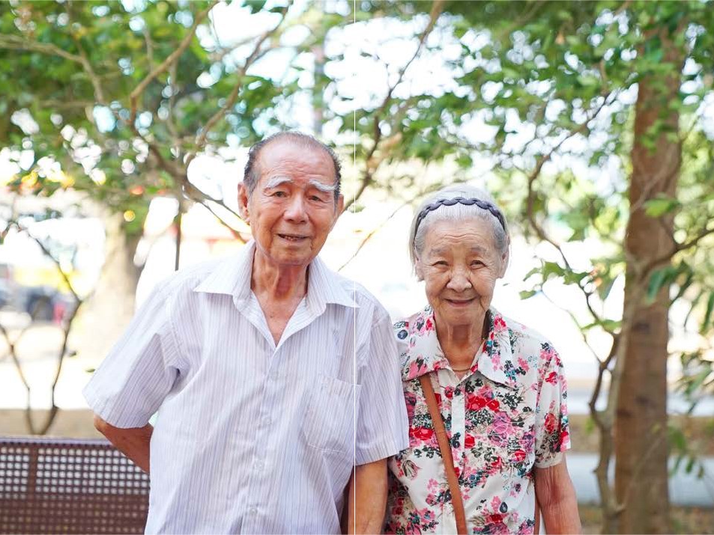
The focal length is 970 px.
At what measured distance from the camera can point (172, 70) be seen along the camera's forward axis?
329 cm

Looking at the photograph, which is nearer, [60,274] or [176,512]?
[176,512]

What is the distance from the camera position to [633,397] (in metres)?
4.37

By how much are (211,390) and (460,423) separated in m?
0.47

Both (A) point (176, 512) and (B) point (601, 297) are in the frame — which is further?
(B) point (601, 297)

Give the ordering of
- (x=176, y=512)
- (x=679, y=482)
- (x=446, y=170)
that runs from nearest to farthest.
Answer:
(x=176, y=512) → (x=446, y=170) → (x=679, y=482)

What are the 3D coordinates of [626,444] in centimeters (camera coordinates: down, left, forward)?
(79, -120, 433)

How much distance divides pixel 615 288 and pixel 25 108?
280cm

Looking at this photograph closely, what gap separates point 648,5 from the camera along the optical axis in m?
3.20

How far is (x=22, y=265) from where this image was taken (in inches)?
247

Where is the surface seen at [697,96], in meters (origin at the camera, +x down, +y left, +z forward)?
(-0.57, -1.14, 3.24)

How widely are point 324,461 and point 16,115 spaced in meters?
3.51

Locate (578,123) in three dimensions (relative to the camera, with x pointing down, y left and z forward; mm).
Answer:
(-524, -805, 3534)

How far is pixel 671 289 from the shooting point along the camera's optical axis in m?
5.13

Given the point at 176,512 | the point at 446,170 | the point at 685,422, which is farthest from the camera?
the point at 685,422

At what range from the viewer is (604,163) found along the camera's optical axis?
443cm

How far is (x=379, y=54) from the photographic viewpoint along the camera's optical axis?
137 inches

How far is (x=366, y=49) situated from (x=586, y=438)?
14.3ft

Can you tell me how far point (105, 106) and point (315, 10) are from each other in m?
0.91

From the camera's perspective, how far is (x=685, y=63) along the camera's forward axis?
12.3 ft

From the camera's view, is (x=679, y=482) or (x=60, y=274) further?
(x=679, y=482)

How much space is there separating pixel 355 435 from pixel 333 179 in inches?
19.1

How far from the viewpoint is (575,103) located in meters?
3.65
